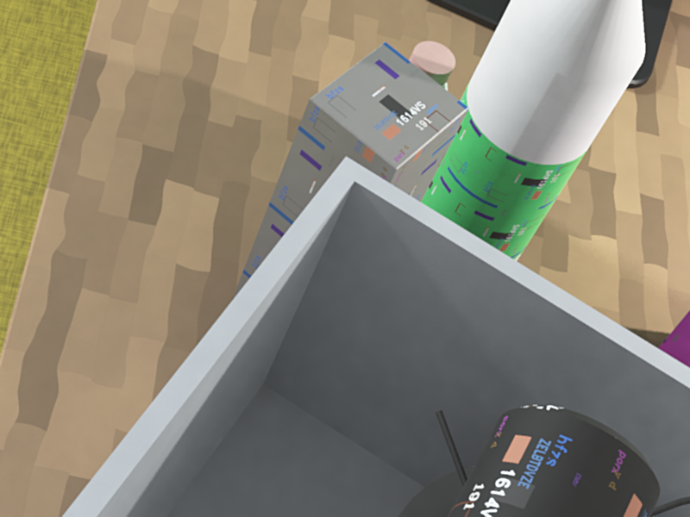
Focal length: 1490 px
- Which is closer to where the photo was taken from, the point at (30, 84) or the point at (483, 429)? Format: JSON
- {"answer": "point at (483, 429)"}
- How far away from the viewer does the point at (500, 227) sit, in m? Format: JSON
- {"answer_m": 0.992}
- Can you tell how far the point at (95, 324) is from the camera, in m? Format: JSON
- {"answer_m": 0.965}
- How far is the point at (583, 172) from me, looking through this camera, in m? Format: JSON
- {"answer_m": 1.167}
- Tell me if the point at (646, 513) is beyond 0.5 metres from the camera. Format: JSON
- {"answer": true}
- Depth estimate for the point at (594, 323), please. I need it in m. Format: JSON
- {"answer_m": 0.790}
- Distance of the point at (583, 172) relative to the point at (483, 429), in m? Format: JSON
- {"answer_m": 0.342}
- Estimate the real-world distance between the point at (594, 323) and the point at (95, 324). I need it in m. Format: JSON
- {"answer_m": 0.343}
